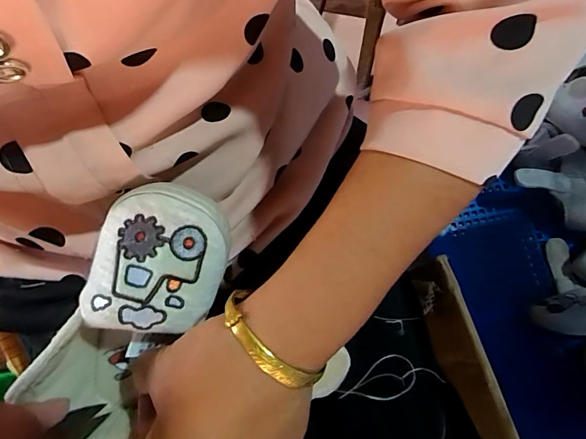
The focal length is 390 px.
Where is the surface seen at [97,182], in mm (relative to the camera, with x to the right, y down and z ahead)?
(-97, -19, 197)

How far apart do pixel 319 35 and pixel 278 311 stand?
9.27 inches

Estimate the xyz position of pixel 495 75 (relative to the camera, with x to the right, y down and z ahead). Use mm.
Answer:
(81, -57, 146)

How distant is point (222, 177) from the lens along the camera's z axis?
0.852 ft

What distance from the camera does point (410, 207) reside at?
15.4 centimetres

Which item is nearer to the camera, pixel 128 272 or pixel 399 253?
pixel 399 253

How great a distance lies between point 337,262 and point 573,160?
0.622m

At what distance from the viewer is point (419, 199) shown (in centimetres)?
15.4

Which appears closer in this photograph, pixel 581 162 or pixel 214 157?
pixel 214 157

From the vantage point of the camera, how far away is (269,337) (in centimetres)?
15.6

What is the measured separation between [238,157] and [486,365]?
0.950ft

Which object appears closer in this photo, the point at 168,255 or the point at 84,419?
the point at 168,255

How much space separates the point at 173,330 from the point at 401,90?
159mm

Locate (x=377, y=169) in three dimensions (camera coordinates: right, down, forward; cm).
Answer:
(3.6, -2.1, 16.1)

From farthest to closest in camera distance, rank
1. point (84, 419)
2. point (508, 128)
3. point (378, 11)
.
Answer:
1. point (378, 11)
2. point (84, 419)
3. point (508, 128)

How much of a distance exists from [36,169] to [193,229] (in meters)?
0.077

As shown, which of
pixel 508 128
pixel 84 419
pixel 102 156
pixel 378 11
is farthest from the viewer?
pixel 378 11

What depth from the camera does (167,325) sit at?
7.93 inches

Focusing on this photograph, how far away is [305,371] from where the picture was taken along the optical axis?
0.163 meters

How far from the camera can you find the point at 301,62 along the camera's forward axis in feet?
0.916

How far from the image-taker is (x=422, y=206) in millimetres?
155

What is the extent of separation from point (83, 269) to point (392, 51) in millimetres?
253

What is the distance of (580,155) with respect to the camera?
59.3 cm
